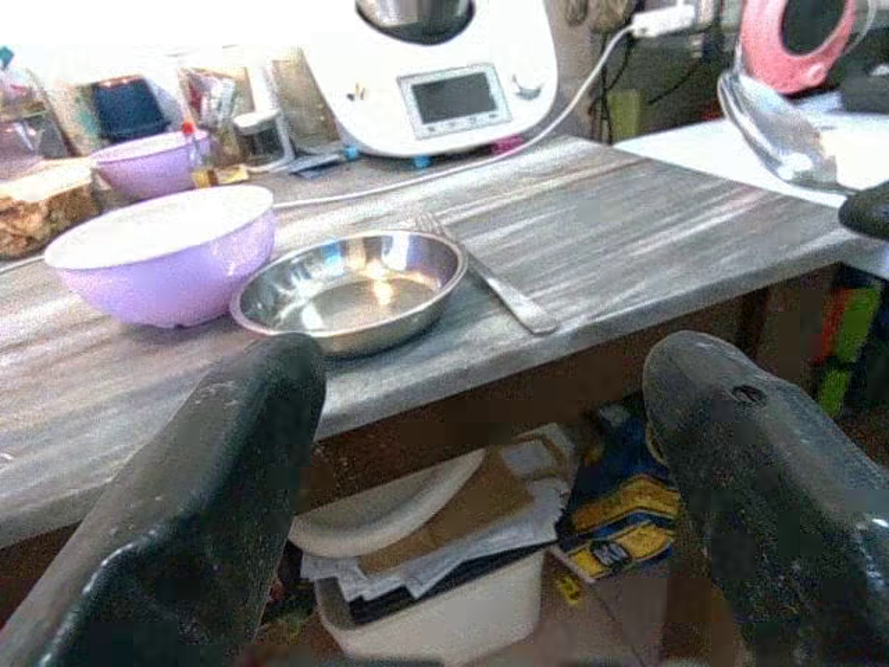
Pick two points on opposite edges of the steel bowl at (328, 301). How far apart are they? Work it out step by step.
Physical span ≈ 12.9 cm
Edges: (240, 324), (465, 268)
Span in the image = √((465 - 240)² + (324 - 268)²) = 232 px
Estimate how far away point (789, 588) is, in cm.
6.2
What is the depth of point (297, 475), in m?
0.09
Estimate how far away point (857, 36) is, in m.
0.65
